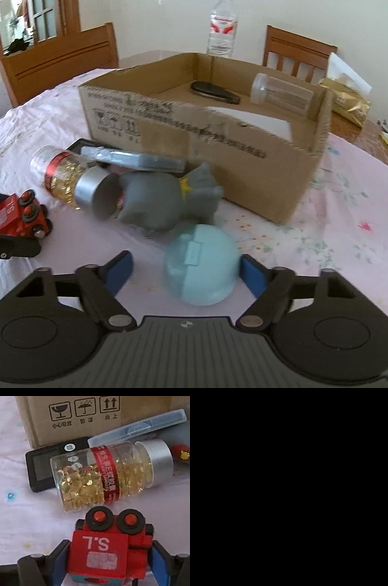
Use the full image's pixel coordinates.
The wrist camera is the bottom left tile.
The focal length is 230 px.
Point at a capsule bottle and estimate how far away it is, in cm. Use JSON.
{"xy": [110, 475], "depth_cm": 15.9}
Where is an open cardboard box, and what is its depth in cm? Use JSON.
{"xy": [128, 407], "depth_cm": 21.8}
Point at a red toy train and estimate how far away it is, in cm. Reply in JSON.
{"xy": [110, 549], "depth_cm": 12.8}
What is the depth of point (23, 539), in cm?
16.8
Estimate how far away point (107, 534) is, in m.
0.13
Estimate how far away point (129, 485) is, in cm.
16.7
